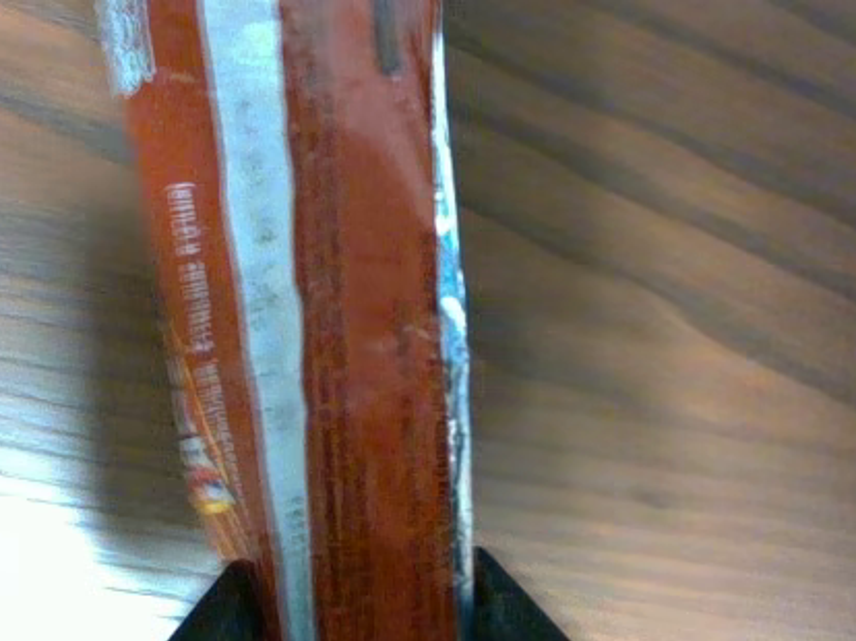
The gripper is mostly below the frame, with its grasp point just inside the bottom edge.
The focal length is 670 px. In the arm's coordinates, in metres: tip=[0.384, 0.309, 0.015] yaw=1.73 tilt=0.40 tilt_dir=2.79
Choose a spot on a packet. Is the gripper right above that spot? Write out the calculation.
Packet: at (282, 92)
Where the gripper would land: (341, 615)
Offset right in the image ≈ -0.009 m
Offset up in the image ≈ 0.067 m
Image right, in the arm's axes = (cos(yaw), sin(yaw)) = (cos(1.73), sin(1.73)) = (-0.159, 0.987)
Image up, in the arm's axes = (-sin(yaw), cos(yaw)) = (-0.987, -0.159)
Move = offset right · image right + offset up · image up = -0.009 · (-0.159, 0.987) + 0.067 · (-0.987, -0.159) = (-0.065, -0.020) m
Goal = tip + move = (0.384, 0.309) + (-0.065, -0.020) = (0.319, 0.289) m
Length of the move = √((-0.065)² + (-0.020)²) = 0.068 m
Lined up (within 0.02 m)? 0.068 ≥ 0.02, so no
